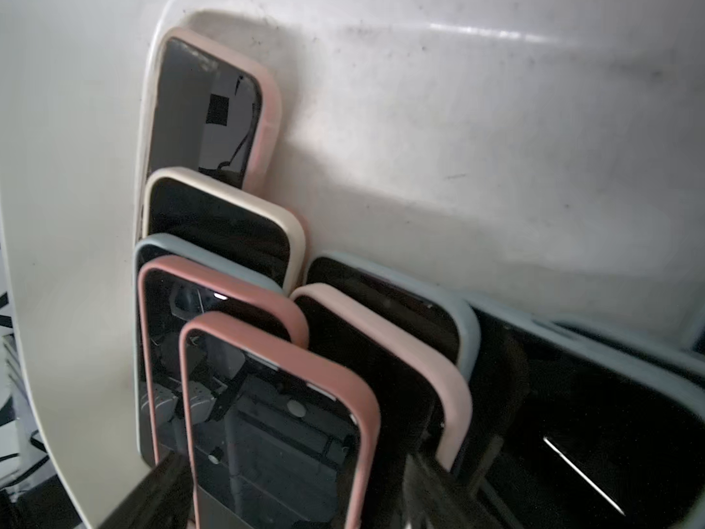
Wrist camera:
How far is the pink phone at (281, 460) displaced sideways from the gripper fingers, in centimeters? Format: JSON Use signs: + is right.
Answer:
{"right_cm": -1.1}
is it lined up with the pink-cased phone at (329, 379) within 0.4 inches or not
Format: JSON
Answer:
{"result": false}
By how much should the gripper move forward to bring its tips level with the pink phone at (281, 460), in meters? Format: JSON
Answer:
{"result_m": 0.010}
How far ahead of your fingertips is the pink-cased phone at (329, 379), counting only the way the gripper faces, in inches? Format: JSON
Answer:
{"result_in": 0.3}
